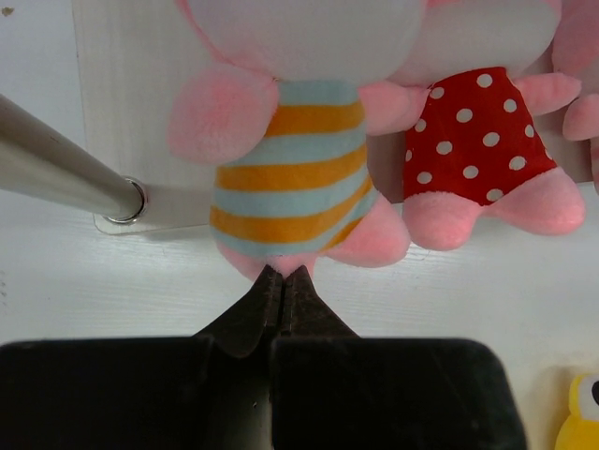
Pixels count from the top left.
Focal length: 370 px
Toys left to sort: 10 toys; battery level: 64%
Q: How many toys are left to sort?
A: There are 10 toys left to sort.
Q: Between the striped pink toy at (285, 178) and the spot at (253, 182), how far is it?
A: roughly 1.2 centimetres
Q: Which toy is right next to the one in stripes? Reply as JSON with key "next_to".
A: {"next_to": "pink plush toy in red with white polka dots"}
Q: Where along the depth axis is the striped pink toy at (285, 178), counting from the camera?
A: roughly 13.2 centimetres
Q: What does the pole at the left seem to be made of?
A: Shiny metal
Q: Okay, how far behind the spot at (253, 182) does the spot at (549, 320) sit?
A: roughly 21.5 centimetres
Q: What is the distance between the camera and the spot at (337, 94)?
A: roughly 13.6 centimetres
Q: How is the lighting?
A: Fairly dim but even
